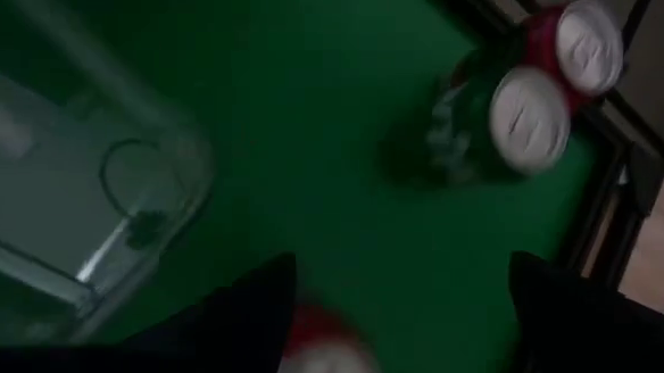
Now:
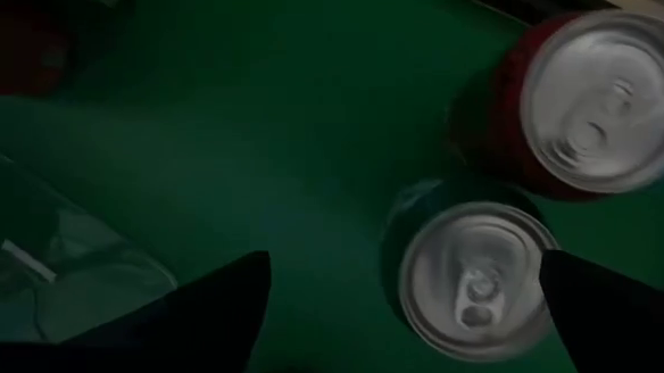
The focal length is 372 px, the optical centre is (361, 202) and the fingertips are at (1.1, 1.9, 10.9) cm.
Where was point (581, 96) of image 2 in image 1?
[577, 40]
